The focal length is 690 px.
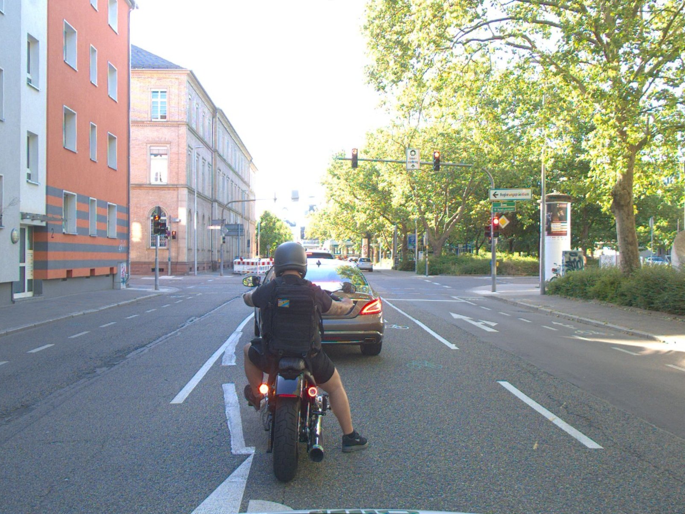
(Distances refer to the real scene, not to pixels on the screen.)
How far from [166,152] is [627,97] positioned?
119 ft

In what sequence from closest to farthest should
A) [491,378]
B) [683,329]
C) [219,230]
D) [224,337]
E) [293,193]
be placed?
[491,378]
[224,337]
[683,329]
[293,193]
[219,230]

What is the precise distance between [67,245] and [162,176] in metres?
31.3

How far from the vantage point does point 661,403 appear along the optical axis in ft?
24.7

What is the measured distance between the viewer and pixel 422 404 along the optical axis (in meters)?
7.17

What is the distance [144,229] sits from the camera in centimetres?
4781

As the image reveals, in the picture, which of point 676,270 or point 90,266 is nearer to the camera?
point 676,270

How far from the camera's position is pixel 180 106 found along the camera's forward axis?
157 ft

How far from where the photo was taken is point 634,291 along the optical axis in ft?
64.1

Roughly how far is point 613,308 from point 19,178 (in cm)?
1722

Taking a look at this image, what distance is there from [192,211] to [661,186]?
33.5 metres

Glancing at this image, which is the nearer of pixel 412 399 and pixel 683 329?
pixel 412 399

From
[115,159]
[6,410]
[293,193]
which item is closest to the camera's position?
[6,410]

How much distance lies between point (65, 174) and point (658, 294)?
18.6 metres

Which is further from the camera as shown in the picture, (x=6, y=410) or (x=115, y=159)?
(x=115, y=159)

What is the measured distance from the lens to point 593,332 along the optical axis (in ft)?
48.9

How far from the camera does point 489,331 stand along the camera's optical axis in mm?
14319

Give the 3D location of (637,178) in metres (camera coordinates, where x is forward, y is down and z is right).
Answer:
(24.80, -2.65, 10.47)

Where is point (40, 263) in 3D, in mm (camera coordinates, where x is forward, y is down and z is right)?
(21657, 205, -9558)

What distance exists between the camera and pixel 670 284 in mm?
17383

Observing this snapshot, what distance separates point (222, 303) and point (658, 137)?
1602 cm

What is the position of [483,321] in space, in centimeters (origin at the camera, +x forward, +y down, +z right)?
(1670, 148, 340)

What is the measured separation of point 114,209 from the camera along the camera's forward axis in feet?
96.0
